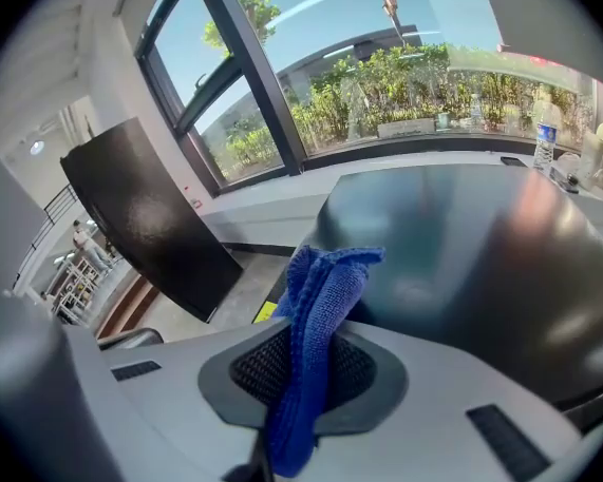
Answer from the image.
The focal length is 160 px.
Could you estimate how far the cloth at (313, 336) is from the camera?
8.2 cm

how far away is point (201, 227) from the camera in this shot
78.6 cm

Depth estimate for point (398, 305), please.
11.5 cm

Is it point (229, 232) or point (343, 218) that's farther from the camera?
Point (229, 232)

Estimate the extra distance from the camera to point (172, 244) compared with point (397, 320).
57.2 cm

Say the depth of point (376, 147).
57.5 cm

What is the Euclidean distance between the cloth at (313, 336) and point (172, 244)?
88.2 cm

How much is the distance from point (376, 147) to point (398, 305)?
68.4 cm

